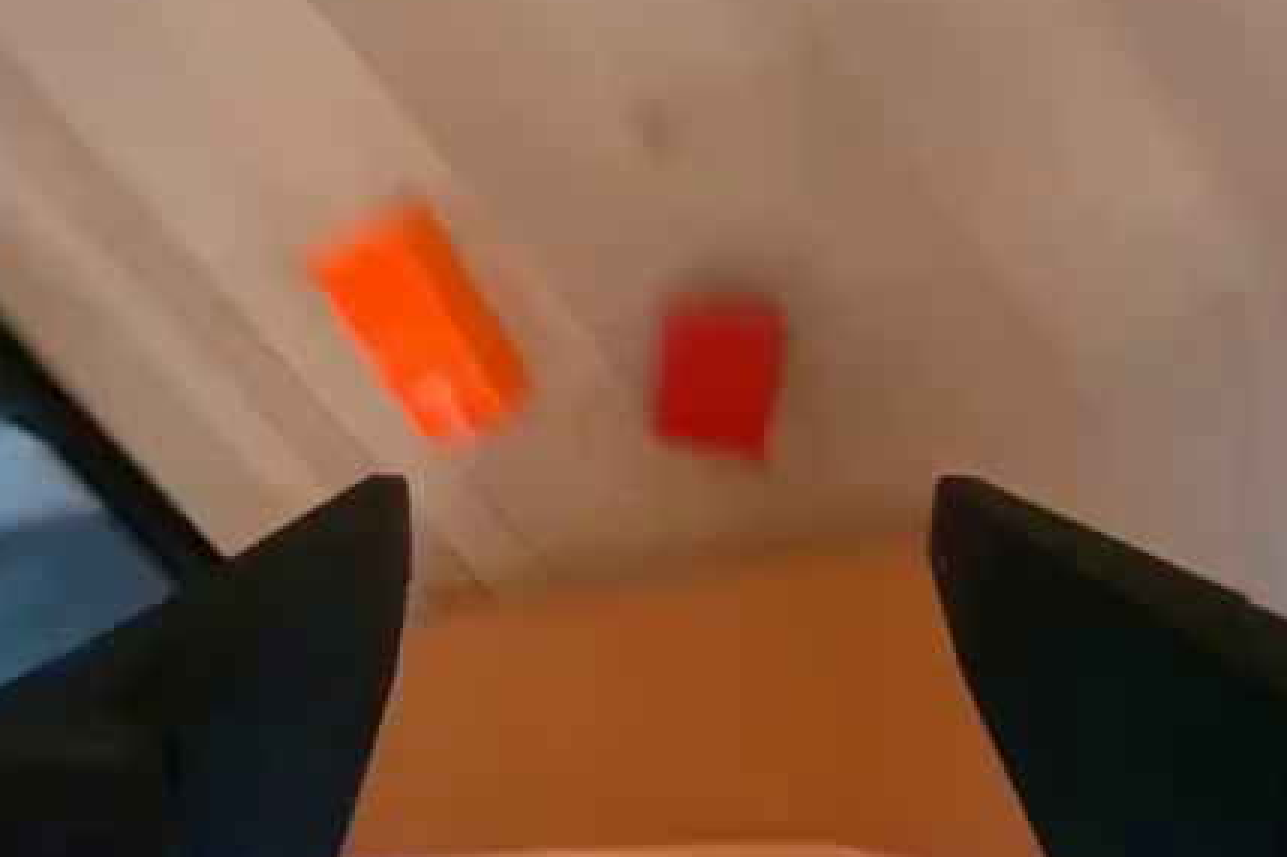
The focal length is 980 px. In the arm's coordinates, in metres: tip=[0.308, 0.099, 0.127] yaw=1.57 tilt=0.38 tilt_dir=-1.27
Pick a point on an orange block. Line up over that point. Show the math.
Orange block: at (392, 275)
Spot straight below the gripper: (851, 170)
Gap right in the image ≈ -0.114 m
Gap up in the image ≈ -0.036 m
Image right, in the arm's axes = (cos(yaw), sin(yaw)) = (cos(1.57), sin(1.57)) = (0.001, 1.000)
Image up, in the arm's axes = (-sin(yaw), cos(yaw)) = (-1.000, 0.001)
Move = gap right · image right + gap up · image up = -0.114 · (0.001, 1.000) + (-0.036) · (-1.000, 0.001) = (0.036, -0.114) m
Goal = tip + move = (0.308, 0.099) + (0.036, -0.114) = (0.344, -0.015) m
Distance to move = √(0.036² + (-0.114)²) = 0.120 m
Lined up to begin with (within 0.02 m)? 0.120 ≥ 0.02, so no
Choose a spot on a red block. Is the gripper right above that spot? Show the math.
Red block: at (720, 377)
Spot straight below the gripper: (851, 170)
Gap right in the image ≈ -0.024 m
Gap up in the image ≈ -0.052 m
Image right, in the arm's axes = (cos(yaw), sin(yaw)) = (cos(1.57), sin(1.57)) = (0.001, 1.000)
Image up, in the arm's axes = (-sin(yaw), cos(yaw)) = (-1.000, 0.001)
Move = gap right · image right + gap up · image up = -0.024 · (0.001, 1.000) + (-0.052) · (-1.000, 0.001) = (0.052, -0.024) m
Goal = tip + move = (0.308, 0.099) + (0.052, -0.024) = (0.360, 0.075) m
Distance to move = √(0.052² + (-0.024)²) = 0.057 m
Lined up (within 0.02 m)? 0.057 ≥ 0.02, so no
